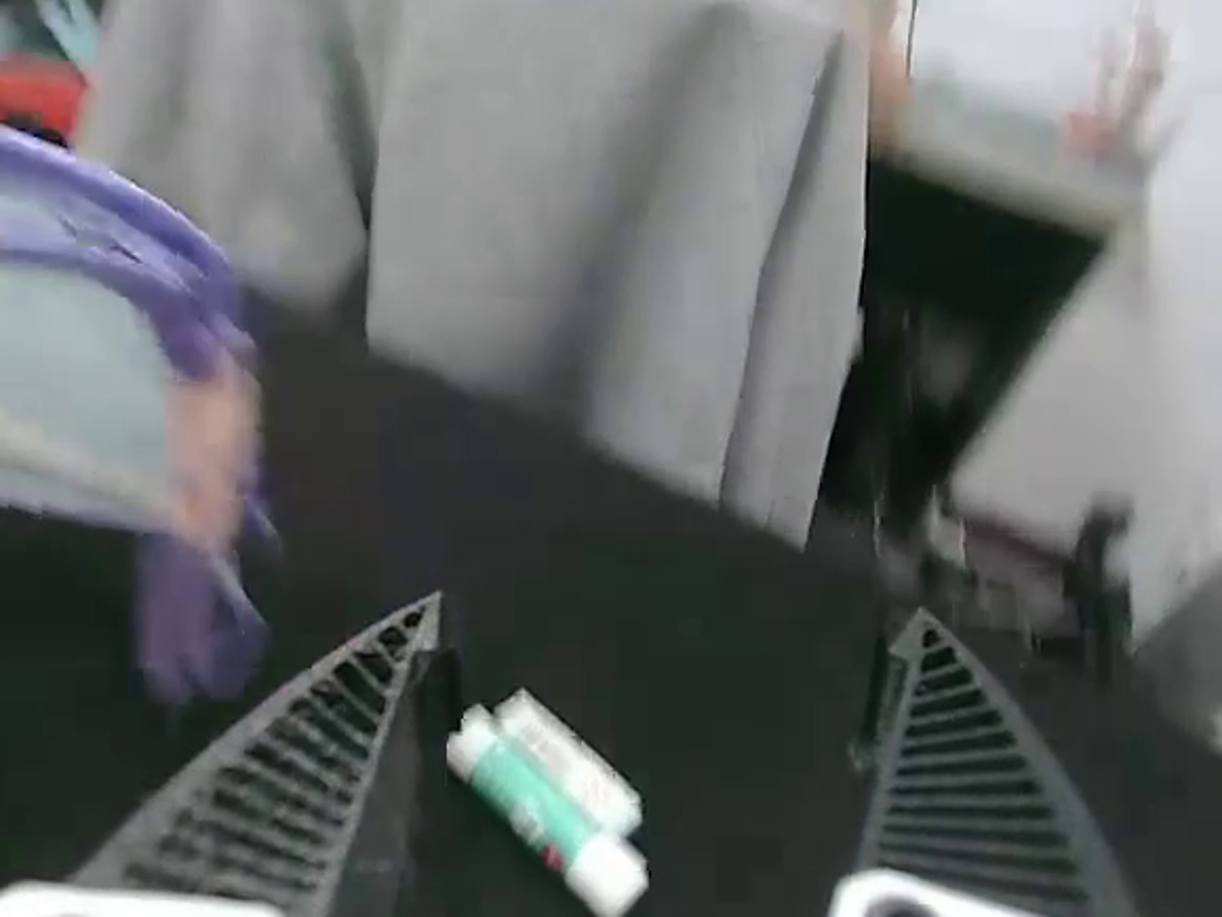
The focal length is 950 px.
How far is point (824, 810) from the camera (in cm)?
36.3
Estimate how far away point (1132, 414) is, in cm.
141.7
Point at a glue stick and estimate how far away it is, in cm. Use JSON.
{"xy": [601, 867], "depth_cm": 32.6}
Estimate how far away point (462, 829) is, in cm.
33.4
